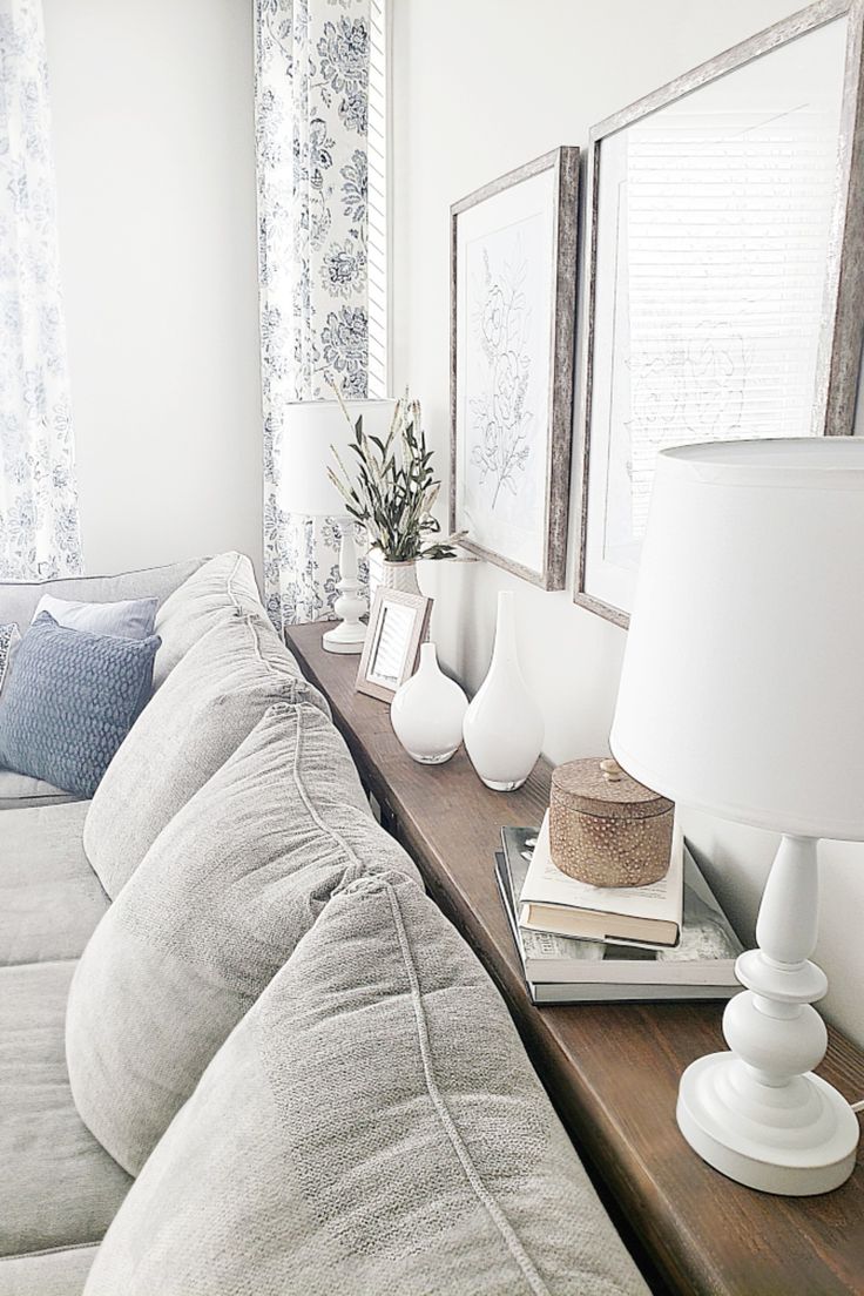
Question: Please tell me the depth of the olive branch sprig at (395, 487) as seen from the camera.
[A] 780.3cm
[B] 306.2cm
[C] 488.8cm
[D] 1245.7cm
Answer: [B]

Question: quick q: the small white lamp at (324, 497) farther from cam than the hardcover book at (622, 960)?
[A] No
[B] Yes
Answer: [B]

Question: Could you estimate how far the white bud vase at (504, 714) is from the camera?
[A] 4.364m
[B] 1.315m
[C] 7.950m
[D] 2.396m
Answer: [D]

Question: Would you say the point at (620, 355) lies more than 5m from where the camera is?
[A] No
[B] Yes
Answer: [A]

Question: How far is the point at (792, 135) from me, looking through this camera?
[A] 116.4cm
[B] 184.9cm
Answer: [B]

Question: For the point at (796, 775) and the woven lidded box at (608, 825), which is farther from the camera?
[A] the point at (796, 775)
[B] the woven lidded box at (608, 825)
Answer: [B]

